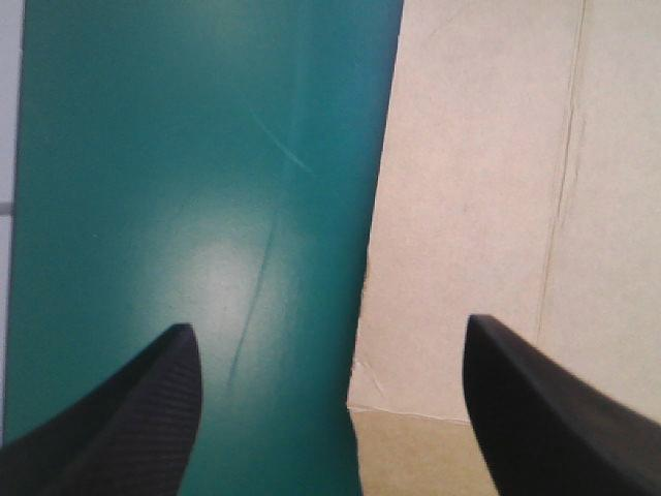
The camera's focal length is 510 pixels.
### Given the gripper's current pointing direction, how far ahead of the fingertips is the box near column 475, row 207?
approx. 0.172 metres

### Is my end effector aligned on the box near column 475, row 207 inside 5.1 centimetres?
no

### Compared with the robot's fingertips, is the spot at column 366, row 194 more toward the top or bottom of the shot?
top

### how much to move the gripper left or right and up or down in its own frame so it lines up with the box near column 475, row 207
right: 0.084 metres / down: 0.023 metres

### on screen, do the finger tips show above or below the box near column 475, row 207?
below

